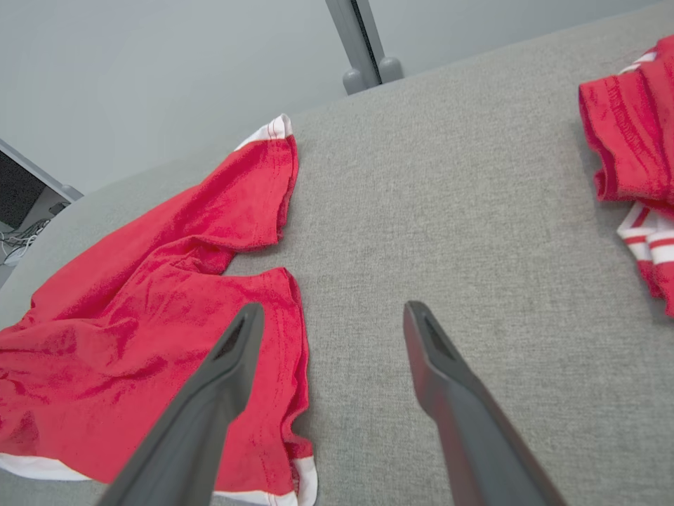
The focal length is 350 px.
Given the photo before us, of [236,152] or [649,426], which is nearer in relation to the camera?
[649,426]

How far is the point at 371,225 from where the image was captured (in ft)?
0.813

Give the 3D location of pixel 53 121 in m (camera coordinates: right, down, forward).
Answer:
(-0.698, -0.325, 0.833)

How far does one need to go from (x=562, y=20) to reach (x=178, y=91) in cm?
69.9

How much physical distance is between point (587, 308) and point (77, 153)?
3.739 feet

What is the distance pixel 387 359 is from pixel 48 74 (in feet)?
3.164

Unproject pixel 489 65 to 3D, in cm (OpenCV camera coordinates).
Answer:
(12.6, -15.6, 30.1)

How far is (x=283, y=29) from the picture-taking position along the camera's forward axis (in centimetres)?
62.1

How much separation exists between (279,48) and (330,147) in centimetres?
42.7

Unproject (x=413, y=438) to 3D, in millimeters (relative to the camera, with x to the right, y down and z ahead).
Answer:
(37, 90, 161)

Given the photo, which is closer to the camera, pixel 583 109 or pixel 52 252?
pixel 583 109

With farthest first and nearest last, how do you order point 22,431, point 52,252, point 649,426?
point 52,252, point 22,431, point 649,426

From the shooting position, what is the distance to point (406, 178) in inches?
10.22

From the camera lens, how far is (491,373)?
6.47 inches

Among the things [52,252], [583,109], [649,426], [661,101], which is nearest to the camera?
[649,426]

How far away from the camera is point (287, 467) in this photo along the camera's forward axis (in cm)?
16.6

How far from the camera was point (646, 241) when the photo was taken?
159 millimetres

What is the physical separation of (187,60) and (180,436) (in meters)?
0.791

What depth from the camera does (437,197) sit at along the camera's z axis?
9.31 inches

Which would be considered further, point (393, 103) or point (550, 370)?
point (393, 103)

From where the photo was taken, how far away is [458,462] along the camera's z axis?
0.220ft

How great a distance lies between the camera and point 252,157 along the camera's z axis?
12.41 inches

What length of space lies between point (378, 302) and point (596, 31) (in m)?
0.266
